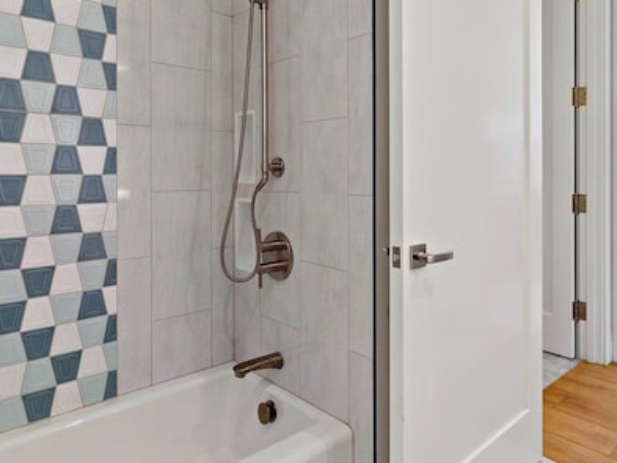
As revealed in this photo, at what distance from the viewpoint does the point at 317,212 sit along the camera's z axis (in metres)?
1.48

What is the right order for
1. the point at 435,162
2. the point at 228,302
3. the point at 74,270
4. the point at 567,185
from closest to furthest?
1. the point at 435,162
2. the point at 74,270
3. the point at 228,302
4. the point at 567,185

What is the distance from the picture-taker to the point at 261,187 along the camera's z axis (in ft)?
5.28

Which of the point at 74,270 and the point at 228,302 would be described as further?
the point at 228,302

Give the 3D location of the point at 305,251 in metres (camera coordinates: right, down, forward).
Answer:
(-0.01, 0.06, 1.54)

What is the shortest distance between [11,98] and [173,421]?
3.71 ft

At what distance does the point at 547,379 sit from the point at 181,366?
1.98 metres

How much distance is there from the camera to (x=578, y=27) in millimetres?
2592

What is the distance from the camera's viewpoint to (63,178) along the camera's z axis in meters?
1.44

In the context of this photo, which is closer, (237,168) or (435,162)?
(435,162)

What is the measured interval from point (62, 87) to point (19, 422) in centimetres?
99

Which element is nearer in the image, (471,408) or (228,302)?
(471,408)

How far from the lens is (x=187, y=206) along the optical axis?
1.71 meters

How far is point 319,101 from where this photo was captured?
1.43 metres

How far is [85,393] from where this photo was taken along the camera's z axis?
5.06ft

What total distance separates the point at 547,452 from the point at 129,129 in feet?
6.63

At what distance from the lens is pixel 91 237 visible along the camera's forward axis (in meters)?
1.51

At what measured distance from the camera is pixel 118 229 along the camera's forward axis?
61.4 inches

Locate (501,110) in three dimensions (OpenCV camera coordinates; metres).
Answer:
(0.65, -0.41, 1.52)

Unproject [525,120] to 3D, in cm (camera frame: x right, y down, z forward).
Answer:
(79, -41, 165)

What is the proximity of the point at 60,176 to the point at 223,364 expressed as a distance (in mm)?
895

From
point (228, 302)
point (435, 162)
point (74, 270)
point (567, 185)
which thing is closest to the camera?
point (435, 162)

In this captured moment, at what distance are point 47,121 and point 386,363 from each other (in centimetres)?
123
